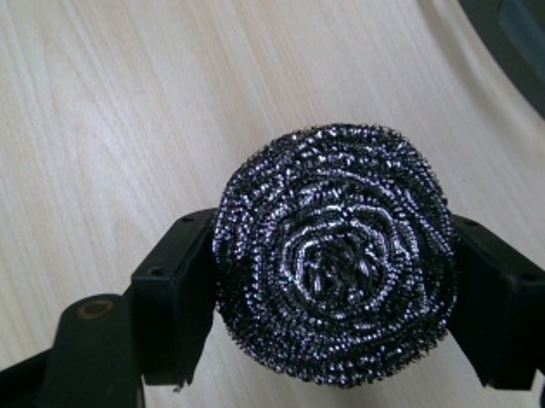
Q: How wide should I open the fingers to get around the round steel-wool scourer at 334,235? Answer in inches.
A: About 2.0 inches
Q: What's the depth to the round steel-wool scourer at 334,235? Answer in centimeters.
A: About 7.5 centimeters
